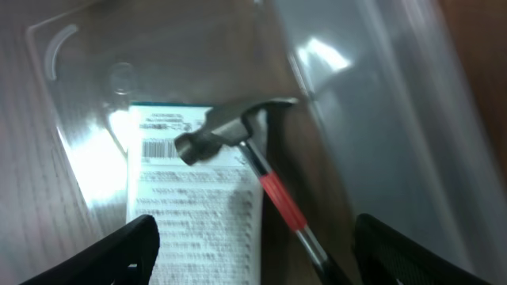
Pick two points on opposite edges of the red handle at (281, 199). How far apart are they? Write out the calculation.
Actual size ≈ 3.2 cm
Edge pixels: (265, 174), (301, 229)
Size in pixels = sqrt((301 - 265)^2 + (229 - 174)^2) = 66 px
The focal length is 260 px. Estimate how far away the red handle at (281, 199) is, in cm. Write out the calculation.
Depth = focal length * actual size / size in pixels = 260 * 3.2 / 66 = 12.6 cm
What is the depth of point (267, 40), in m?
0.165
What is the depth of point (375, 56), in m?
0.164
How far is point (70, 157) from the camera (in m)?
0.165
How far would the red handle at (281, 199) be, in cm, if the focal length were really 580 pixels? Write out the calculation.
Depth = focal length * actual size / size in pixels = 580 * 3.2 / 66 = 28.1 cm
